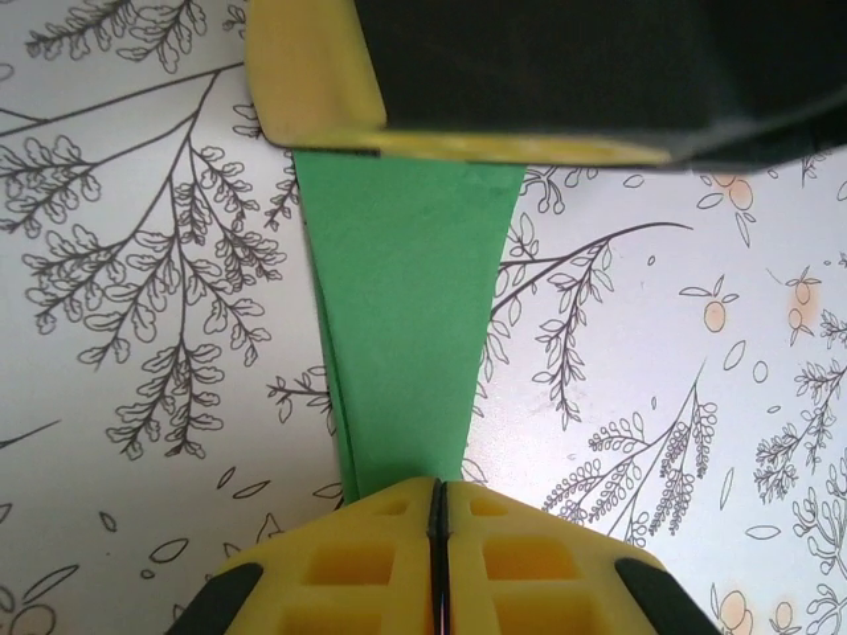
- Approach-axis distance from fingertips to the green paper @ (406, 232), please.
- 2.5 cm
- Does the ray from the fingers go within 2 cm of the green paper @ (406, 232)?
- no
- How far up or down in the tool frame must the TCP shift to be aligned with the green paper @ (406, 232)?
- up by 4.4 cm
